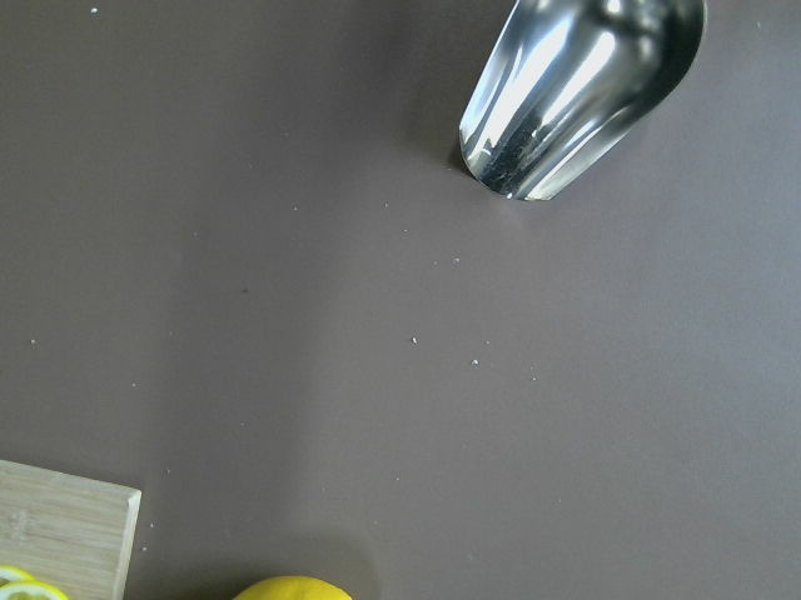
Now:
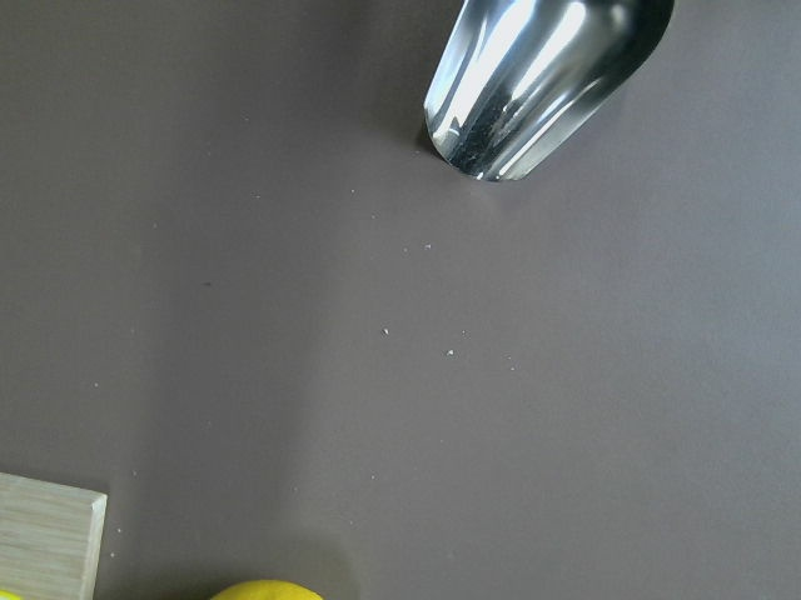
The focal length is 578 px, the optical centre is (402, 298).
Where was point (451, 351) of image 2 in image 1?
[475, 361]
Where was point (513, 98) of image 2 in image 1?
[543, 122]
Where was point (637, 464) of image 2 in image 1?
[650, 472]
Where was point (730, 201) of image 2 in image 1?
[745, 225]
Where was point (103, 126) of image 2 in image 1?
[148, 137]
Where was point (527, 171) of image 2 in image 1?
[555, 193]
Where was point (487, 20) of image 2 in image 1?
[522, 48]
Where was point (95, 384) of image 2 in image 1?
[133, 384]
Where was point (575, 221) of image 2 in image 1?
[597, 240]
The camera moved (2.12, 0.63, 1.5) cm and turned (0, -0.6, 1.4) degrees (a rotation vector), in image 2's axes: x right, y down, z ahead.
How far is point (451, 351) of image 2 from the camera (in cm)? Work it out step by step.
Same point in image 1: (475, 361)
Lens distortion: small
Corrected for the turn = (475, 361) rotated by (0, 0.6, -1.4) degrees = (483, 359)
Disparity in x = 483 − 451 = 32 px
Pixels from centre = 483 − 402 = 81 px
Depth = (focal length × move right − pixels from centre × move ahead) / disparity = (578 × 2.12 − 81 × 1.5) / 32 = (1225.36 − 121.5) / 32 = 1103.86 / 32 = 34.5 cm
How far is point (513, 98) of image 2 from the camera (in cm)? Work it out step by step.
Same point in image 1: (543, 122)
Lens distortion: small
Corrected for the turn = (543, 122) rotated by (0, 0.6, -1.4) degrees = (545, 118)
Disparity in x = 545 − 513 = 32 px
Pixels from centre = 545 − 402 = 143 px
Depth = (focal length × move right − pixels from centre × move ahead) / disparity = (578 × 2.12 − 143 × 1.5) / 32 = (1225.36 − 214.5) / 32 = 1010.86 / 32 = 31.6 cm
